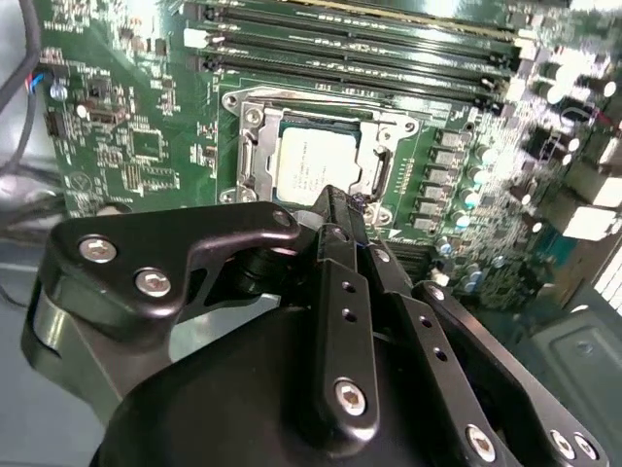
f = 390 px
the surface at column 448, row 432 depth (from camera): 6.5 cm
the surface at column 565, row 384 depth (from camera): 19.3 cm
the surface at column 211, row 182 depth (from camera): 22.1 cm
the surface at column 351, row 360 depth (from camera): 7.0 cm
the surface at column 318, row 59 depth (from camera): 18.5 cm
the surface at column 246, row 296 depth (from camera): 10.7 cm
